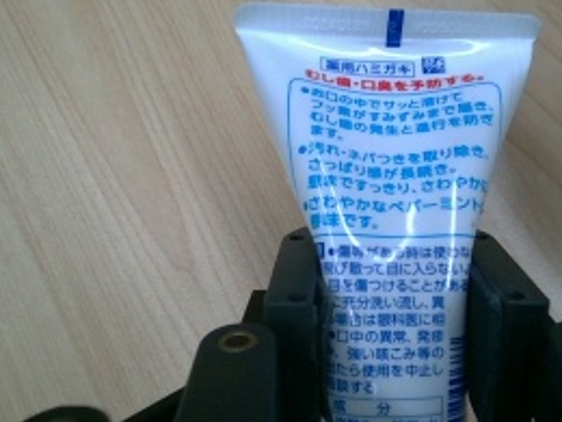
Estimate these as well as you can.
What depth would a depth sensor at the camera report for the white toothpaste tube near (396,165)? Use a full sentence.
=> The distance from the camera to the white toothpaste tube near (396,165) comes out to 77 mm.
Based on this photo, what's the distance between the white toothpaste tube near (396,165) and the spot at pixel (502,163)? Reply in plain English.
=> Straight-line distance, the white toothpaste tube near (396,165) to the spot at pixel (502,163): 76 mm.
The spot at pixel (502,163) and the spot at pixel (282,319): which one is nearer to the camera? Use a full sentence.
=> From the camera's viewpoint, the closer of the spot at pixel (502,163) and the spot at pixel (282,319) is the spot at pixel (282,319).
what is distance of the spot at pixel (526,388) to the camera
Use a full sentence.
=> Relative to the camera, the spot at pixel (526,388) sits at a depth of 69 mm.
the depth at the spot at pixel (366,35)? Use a full sentence.
=> The spot at pixel (366,35) sits 77 mm from the camera.
is the spot at pixel (487,360) further away than 200 mm from cam
True or false?
=> false
